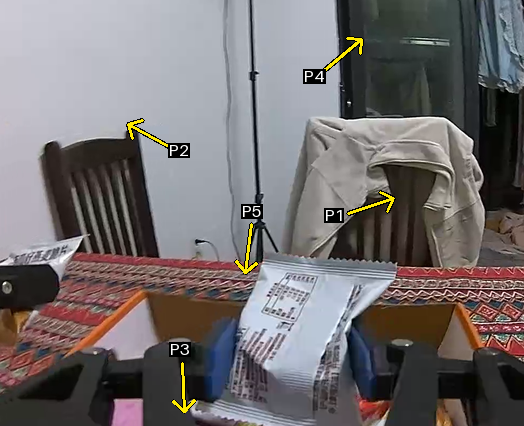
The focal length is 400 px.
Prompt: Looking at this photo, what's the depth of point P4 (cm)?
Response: 176.7

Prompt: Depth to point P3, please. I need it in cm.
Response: 6.5

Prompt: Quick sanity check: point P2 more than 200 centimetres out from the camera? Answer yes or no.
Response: No

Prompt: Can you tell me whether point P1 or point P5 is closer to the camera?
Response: point P5

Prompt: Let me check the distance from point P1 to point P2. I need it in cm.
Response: 82.7

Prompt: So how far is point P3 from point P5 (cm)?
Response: 55.9

